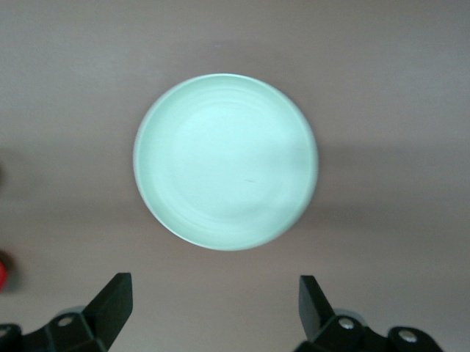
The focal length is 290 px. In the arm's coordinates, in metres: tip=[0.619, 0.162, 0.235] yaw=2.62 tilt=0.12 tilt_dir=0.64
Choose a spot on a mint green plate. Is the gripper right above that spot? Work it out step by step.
Mint green plate: at (225, 165)
Going straight down, the gripper lands at: (235, 183)
Gap right in the picture ≈ -0.012 m
Gap up in the picture ≈ 0.025 m
Picture right, in the arm's axes = (cos(yaw), sin(yaw)) = (cos(2.62), sin(2.62)) = (-0.867, 0.498)
Picture up, in the arm's axes = (-sin(yaw), cos(yaw)) = (-0.498, -0.867)
Move = gap right · picture right + gap up · picture up = -0.012 · (-0.867, 0.498) + 0.025 · (-0.498, -0.867) = (-0.002, -0.028) m
Target = tip + move = (0.619, 0.162) + (-0.002, -0.028) = (0.617, 0.134) m
Distance to move = √((-0.002)² + (-0.028)²) = 0.028 m
Lined up (within 0.02 m)? 0.028 ≥ 0.02, so no
